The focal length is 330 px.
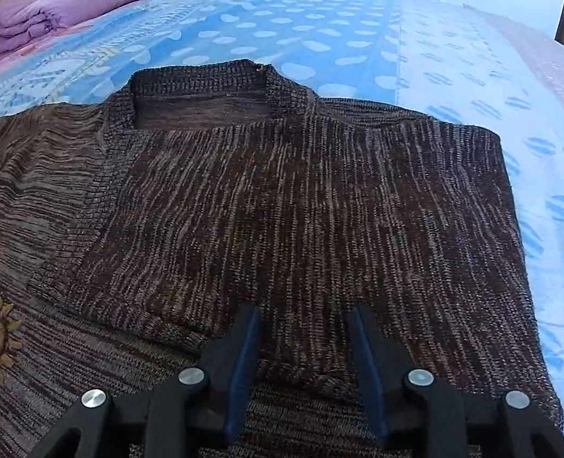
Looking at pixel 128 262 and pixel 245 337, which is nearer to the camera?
pixel 245 337

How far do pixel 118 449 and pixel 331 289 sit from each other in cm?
9.4

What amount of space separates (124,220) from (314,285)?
4.02 inches

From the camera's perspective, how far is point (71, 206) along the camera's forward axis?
0.168 m

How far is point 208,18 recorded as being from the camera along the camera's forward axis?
1.548 feet

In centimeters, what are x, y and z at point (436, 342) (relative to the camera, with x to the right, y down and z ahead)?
(5.6, 4.2, 10.7)

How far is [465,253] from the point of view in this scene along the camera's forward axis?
0.133 m

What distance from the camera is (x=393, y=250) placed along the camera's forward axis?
13.7 centimetres

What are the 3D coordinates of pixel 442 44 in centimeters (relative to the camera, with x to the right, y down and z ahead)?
(22.3, -26.3, 37.4)

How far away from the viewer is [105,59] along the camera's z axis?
14.27 inches

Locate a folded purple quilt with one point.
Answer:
(52,4)

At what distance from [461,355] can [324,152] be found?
0.125 m

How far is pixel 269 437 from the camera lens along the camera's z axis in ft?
0.300

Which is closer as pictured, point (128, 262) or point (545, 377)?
point (545, 377)

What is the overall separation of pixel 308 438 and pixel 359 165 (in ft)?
0.439

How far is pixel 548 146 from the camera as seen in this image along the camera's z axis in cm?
20.9

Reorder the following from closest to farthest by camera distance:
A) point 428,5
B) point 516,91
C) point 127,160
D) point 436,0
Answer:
point 127,160 → point 516,91 → point 428,5 → point 436,0

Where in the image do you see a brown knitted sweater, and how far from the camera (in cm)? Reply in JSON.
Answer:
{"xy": [300, 192], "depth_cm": 16.1}

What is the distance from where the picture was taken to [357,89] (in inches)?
9.94
